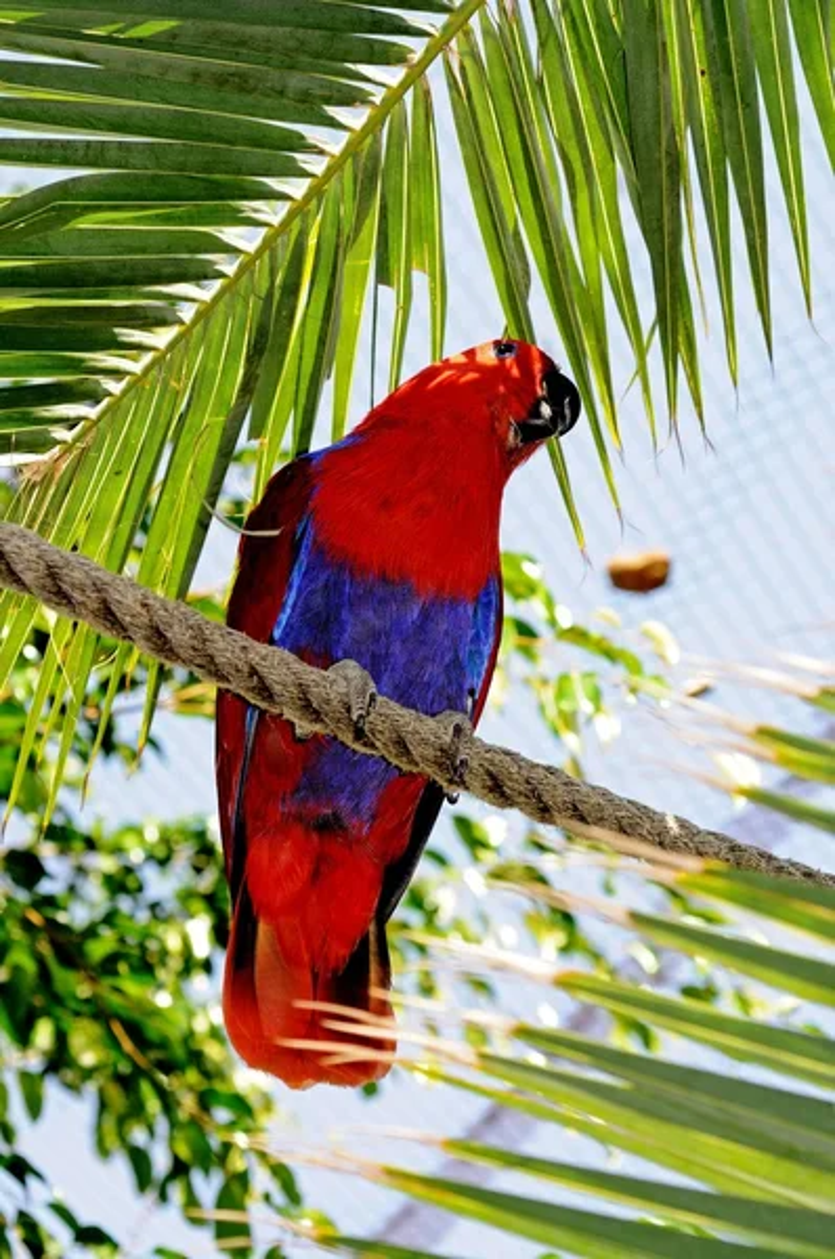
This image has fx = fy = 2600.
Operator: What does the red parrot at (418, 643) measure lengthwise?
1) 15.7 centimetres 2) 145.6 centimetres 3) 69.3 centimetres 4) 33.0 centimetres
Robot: 4
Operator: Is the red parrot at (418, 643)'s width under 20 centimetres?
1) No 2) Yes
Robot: 2
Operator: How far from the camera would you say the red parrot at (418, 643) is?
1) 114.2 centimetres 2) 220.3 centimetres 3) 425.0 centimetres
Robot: 1
